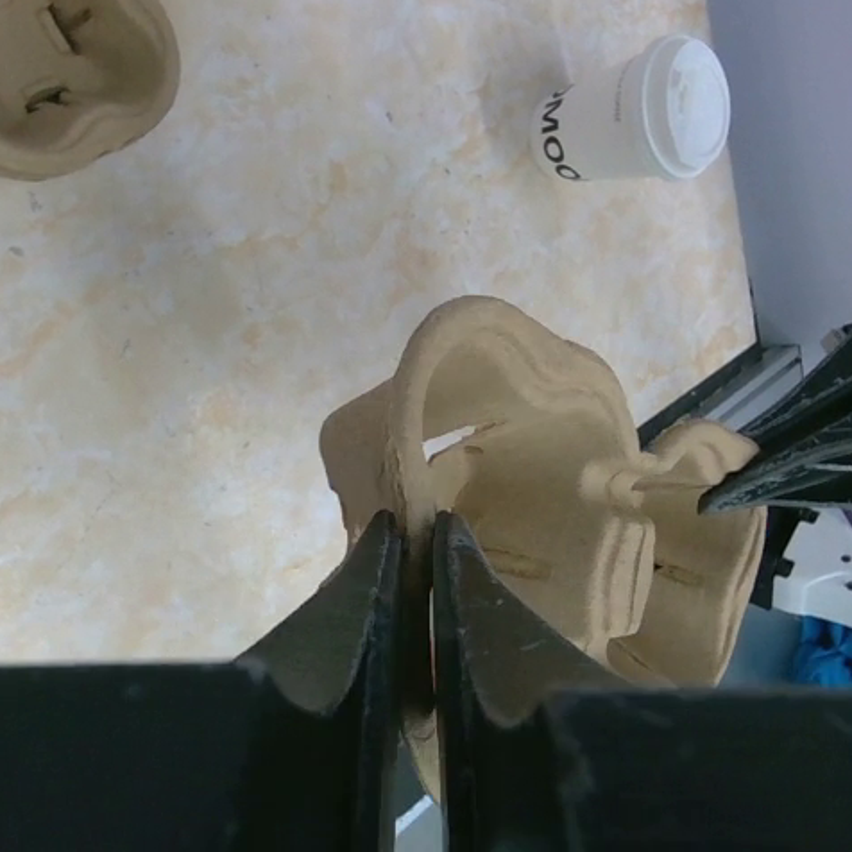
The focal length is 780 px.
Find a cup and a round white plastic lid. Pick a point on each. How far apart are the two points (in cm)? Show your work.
Cup: at (634, 122), depth ≈ 48.1 cm
Round white plastic lid: at (686, 99), depth ≈ 48.4 cm
Offset across the image ≈ 3.7 cm
Depth offset = 48.4 - 48.1 = 0.3 cm
Straight-line distance = √(offset across the image² + depth offset²) = √(3.7² + 0.3²) = 3.7 cm
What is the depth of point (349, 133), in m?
0.477
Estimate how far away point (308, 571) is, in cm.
49.3
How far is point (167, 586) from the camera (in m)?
0.437
